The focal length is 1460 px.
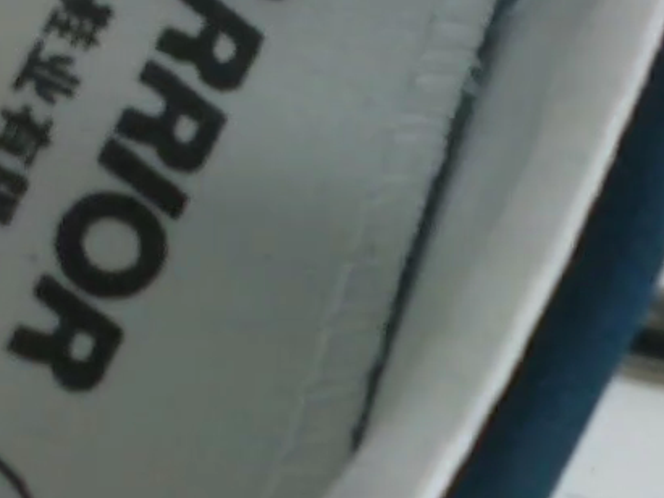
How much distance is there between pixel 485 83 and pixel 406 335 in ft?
0.080

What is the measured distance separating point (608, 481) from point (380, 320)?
11.5 centimetres

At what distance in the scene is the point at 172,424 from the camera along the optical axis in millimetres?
116

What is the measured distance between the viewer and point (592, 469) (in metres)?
0.224

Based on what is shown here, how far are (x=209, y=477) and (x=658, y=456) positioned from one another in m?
0.128

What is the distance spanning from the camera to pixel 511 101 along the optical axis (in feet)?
0.394

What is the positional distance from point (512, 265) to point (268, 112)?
0.142 ft

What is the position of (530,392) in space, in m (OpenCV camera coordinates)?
(0.011, 0.008, 0.081)

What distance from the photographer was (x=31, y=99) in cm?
12.0

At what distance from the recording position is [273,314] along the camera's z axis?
119 millimetres

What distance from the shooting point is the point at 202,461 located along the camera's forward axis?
4.54 inches

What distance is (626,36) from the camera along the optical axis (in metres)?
0.090

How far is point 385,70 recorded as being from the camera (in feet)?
0.415

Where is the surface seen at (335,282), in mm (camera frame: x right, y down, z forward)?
(0, 3, 121)

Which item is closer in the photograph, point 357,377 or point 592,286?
point 592,286

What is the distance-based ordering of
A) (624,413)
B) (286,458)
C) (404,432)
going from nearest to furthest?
(404,432), (286,458), (624,413)

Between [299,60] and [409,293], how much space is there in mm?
22

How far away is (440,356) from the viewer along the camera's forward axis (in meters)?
0.084

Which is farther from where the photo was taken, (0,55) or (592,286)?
(0,55)

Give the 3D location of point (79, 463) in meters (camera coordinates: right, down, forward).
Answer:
(-0.020, 0.017, 0.114)

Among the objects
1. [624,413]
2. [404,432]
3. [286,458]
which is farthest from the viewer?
[624,413]

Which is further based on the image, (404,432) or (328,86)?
(328,86)
